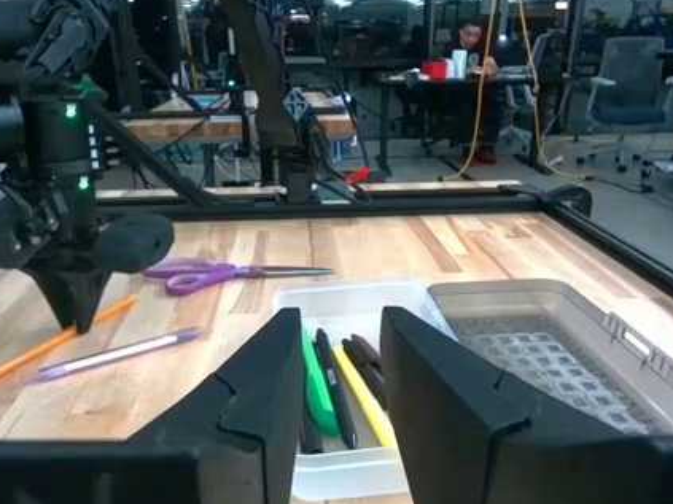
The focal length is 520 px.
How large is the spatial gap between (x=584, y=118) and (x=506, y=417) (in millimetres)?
5005

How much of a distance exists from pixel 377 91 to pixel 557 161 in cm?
169.9

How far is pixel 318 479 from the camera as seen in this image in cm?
29.3

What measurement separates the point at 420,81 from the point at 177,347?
3.83 meters

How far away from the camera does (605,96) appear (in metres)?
4.22

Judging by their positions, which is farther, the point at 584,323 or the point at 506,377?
the point at 584,323

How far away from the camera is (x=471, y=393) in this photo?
7.1 cm

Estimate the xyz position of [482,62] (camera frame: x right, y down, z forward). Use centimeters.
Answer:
(112.4, -146.1, 405.0)

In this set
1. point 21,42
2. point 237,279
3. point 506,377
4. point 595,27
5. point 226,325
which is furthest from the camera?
point 595,27

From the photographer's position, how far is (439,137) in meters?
4.49

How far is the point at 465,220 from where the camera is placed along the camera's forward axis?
0.77 meters

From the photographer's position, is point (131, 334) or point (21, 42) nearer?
point (21, 42)

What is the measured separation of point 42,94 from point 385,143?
4060mm

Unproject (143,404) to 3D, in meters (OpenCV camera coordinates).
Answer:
(-0.148, 0.117, 0.389)

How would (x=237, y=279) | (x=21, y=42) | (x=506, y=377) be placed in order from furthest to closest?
(x=237, y=279)
(x=21, y=42)
(x=506, y=377)

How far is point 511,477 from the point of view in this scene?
0.06 meters

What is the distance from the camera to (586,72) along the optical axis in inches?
168.44

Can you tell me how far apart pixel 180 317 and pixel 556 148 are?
15.826 feet

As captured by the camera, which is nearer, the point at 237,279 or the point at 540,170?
the point at 237,279

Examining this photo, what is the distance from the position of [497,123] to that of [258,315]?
434.1 cm

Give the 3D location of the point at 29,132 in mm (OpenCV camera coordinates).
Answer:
(-227, -88, 367)

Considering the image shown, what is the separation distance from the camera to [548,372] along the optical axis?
40.4 centimetres

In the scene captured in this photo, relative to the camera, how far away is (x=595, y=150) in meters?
4.71
